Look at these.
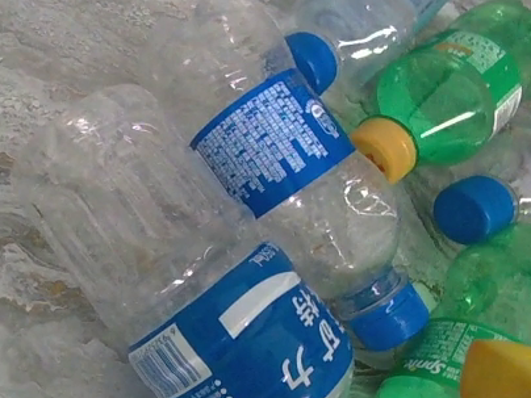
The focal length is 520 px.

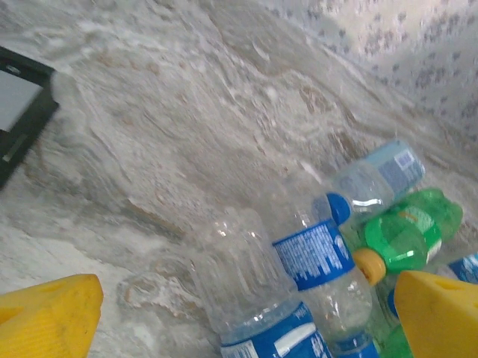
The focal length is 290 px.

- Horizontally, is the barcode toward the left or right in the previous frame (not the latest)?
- left
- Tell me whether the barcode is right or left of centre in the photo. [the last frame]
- right
